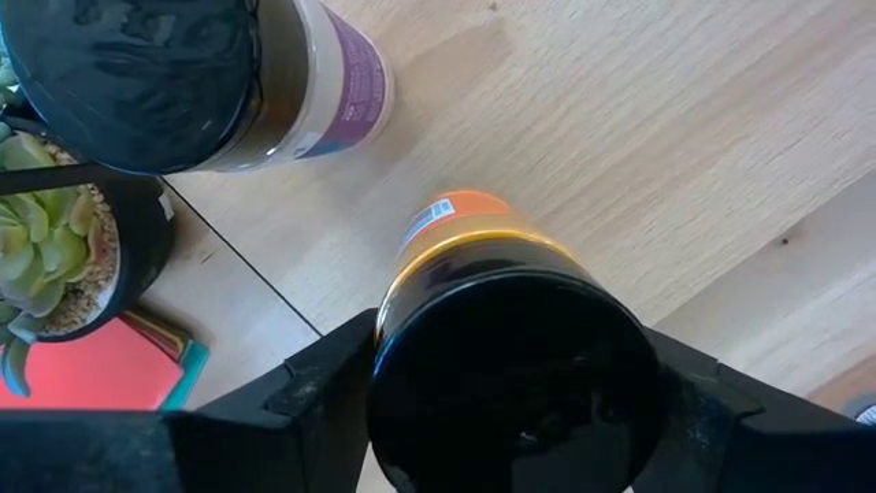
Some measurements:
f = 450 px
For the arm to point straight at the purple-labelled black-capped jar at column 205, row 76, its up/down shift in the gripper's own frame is 5.7 centimeters up.
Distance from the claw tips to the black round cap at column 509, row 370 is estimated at 3.4 centimeters.
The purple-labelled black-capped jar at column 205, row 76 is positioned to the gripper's left.
